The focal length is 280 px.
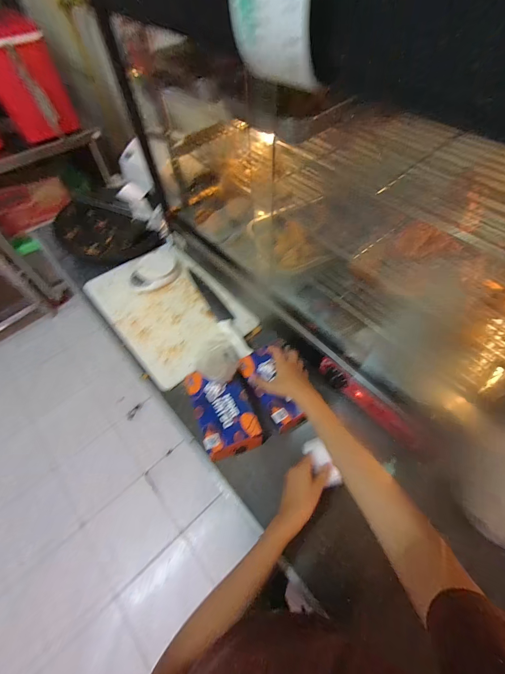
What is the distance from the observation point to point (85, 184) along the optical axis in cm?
154.3

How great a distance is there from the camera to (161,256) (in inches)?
35.14

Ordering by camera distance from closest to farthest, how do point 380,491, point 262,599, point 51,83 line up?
point 380,491
point 262,599
point 51,83

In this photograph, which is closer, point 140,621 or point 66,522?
point 140,621

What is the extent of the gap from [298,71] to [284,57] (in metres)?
0.017

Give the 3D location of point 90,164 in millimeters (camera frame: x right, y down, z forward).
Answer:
(-844, -900, 1484)

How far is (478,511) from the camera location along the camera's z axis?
629 millimetres

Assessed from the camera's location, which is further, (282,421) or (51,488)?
(51,488)

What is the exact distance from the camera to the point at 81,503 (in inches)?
50.35

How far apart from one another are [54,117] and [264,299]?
1.386 metres

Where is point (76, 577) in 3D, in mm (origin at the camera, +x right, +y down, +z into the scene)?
(-707, 967, 1146)

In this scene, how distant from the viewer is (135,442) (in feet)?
4.557

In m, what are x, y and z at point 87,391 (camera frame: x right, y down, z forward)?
(-0.903, 0.298, 1.556)

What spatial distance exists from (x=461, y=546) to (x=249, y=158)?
112.2 centimetres

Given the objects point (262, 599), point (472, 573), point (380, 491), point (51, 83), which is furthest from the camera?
point (51, 83)

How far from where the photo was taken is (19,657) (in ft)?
3.378

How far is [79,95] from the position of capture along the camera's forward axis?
1342mm

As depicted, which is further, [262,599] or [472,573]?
[472,573]

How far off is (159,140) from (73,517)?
1.506m

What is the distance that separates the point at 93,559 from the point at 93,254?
1218mm

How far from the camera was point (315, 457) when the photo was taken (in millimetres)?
520

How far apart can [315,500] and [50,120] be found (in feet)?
5.822

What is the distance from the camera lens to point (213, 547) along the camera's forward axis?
3.834 ft
